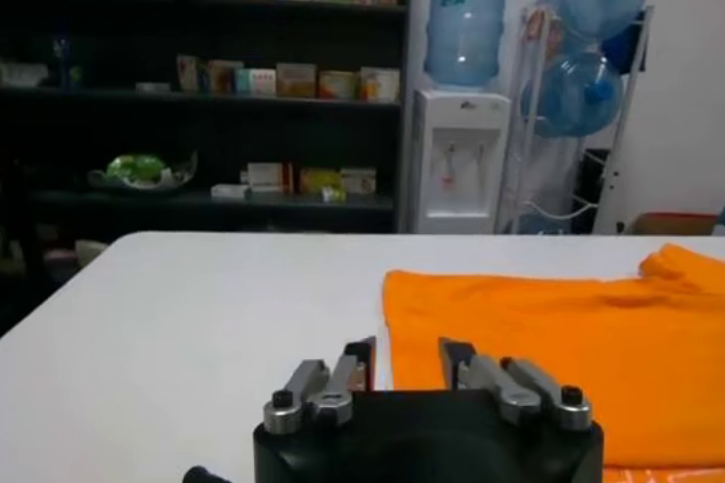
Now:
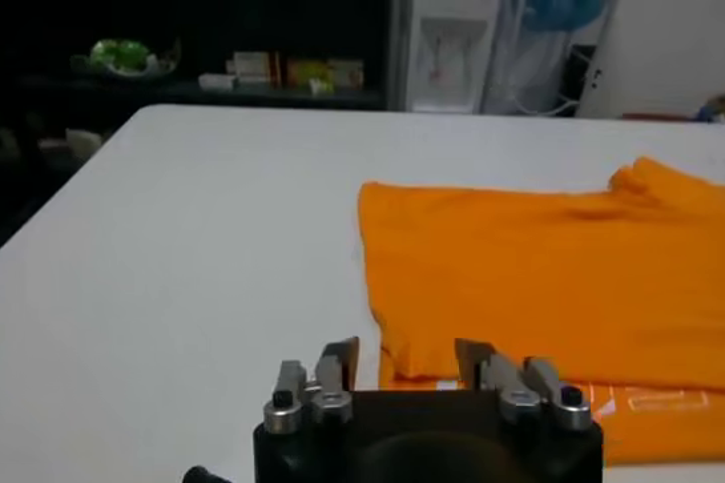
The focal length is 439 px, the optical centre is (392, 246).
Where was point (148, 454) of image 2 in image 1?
out of view
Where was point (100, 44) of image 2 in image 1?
[117, 160]
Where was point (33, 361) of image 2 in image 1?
out of view
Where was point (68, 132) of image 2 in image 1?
[77, 243]
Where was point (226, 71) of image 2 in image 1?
[240, 181]
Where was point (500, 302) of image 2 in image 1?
out of view
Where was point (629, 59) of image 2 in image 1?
[644, 160]
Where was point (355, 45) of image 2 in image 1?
[368, 155]
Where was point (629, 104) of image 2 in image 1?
[649, 204]
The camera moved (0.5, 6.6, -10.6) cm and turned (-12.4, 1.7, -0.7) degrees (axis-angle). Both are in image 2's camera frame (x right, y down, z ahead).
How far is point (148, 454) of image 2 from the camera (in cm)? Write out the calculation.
In image 1: out of view, so can't triangulate
Depth ~ 24.5 cm
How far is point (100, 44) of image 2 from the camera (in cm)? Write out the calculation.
In image 1: (117, 160)
Lens distortion: small
Without the rotation = (117, 160) rotated by (12.4, -1.7, 0.7) degrees = (80, 48)
Shift in x = 80 - 100 = -20 px
Pixels from centre = 80 - 392 = -312 px
Depth = (focal length * move right - pixels from centre * move ahead) / shift = (439 * 0.5 - (-312) * (-10.6)) / (-20) = (219.5 - 3307.2) / (-20) = -3087.7 / (-20) = 154.4 cm
